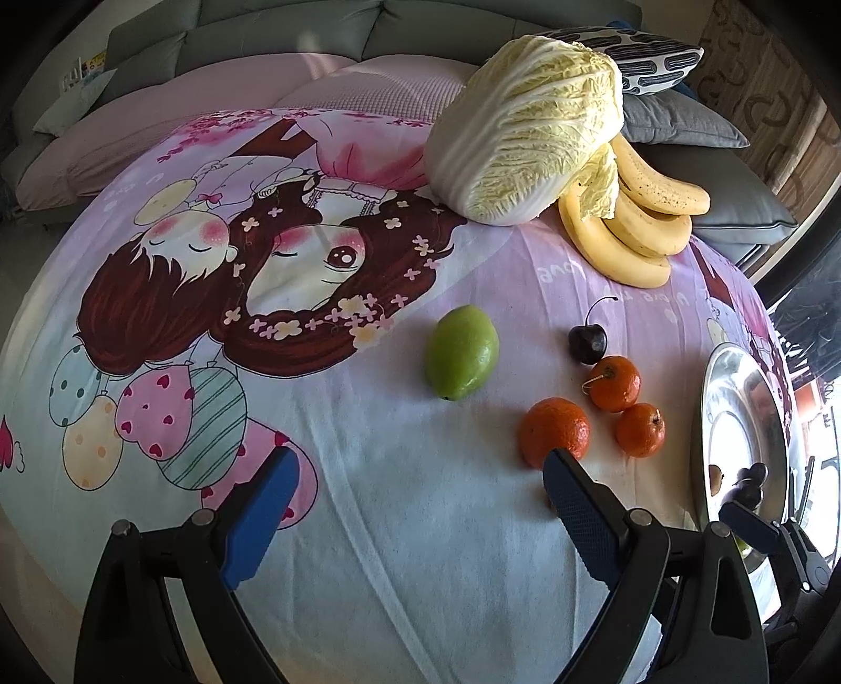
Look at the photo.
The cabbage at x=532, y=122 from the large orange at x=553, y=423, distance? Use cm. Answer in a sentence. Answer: Between the cabbage at x=532, y=122 and the large orange at x=553, y=423, the distance is 17.2 centimeters.
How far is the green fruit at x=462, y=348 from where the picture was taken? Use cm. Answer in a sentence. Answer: The green fruit at x=462, y=348 has a depth from the camera of 16.2 centimeters.
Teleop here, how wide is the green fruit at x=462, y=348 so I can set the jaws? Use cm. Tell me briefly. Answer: Width-wise, the green fruit at x=462, y=348 comes in at 3.7 centimeters.
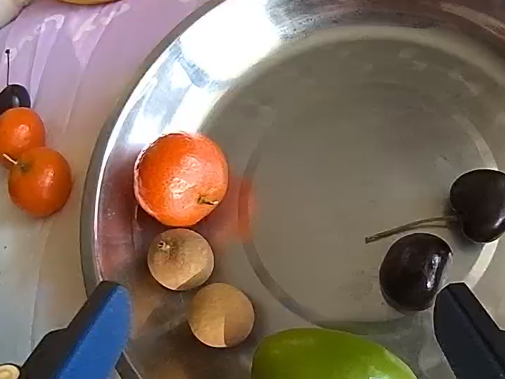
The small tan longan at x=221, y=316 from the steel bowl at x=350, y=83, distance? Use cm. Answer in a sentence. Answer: Between the small tan longan at x=221, y=316 and the steel bowl at x=350, y=83, the distance is 12.2 centimeters.
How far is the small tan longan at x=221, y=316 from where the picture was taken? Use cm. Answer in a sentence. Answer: The small tan longan at x=221, y=316 has a depth from the camera of 15.3 centimeters.
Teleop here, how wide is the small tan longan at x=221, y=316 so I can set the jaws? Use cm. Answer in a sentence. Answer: Width-wise, the small tan longan at x=221, y=316 comes in at 2.5 centimeters.
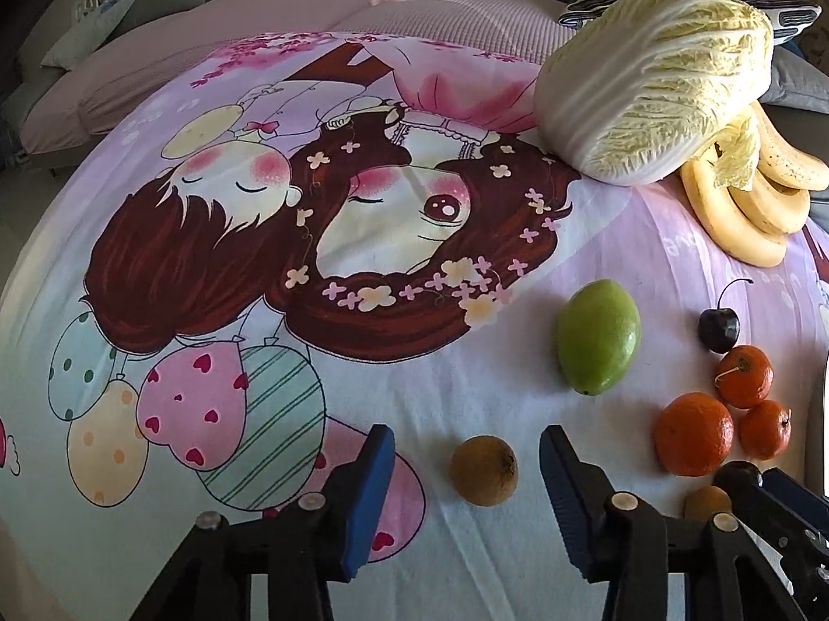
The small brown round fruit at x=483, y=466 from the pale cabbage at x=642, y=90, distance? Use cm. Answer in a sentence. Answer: Between the small brown round fruit at x=483, y=466 and the pale cabbage at x=642, y=90, the distance is 19.6 centimeters.
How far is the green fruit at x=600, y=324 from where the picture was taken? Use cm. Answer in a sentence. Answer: The green fruit at x=600, y=324 has a depth from the camera of 14.1 centimeters.
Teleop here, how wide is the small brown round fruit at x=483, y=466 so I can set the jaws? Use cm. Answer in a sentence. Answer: Width-wise, the small brown round fruit at x=483, y=466 comes in at 2.5 centimeters.
